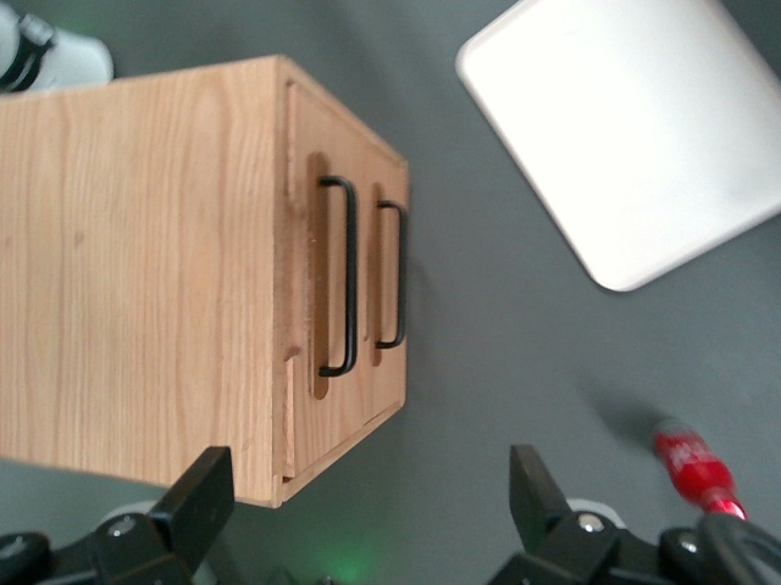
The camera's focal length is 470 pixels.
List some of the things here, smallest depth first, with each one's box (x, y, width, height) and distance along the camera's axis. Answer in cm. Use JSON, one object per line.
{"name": "wooden cabinet", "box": [0, 57, 408, 449], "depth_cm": 36.4}
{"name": "red bottle", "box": [654, 420, 93, 99], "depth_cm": 46.2}

